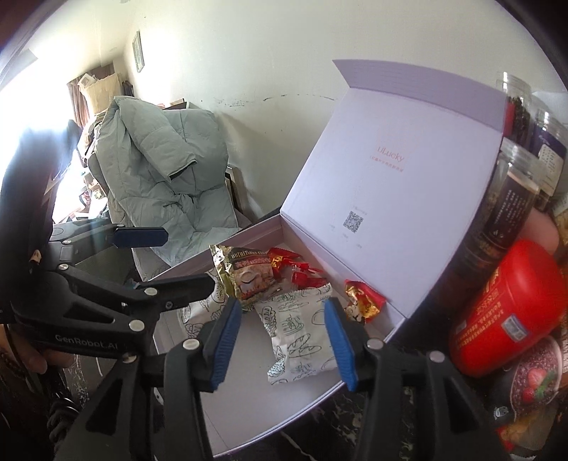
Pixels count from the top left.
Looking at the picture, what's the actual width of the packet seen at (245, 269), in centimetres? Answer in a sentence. Side to side, the width of the packet seen at (245, 269) is about 5.8 cm.
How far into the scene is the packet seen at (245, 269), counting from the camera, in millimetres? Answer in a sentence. From where the picture was taken, the packet seen at (245, 269) is about 224 mm away.
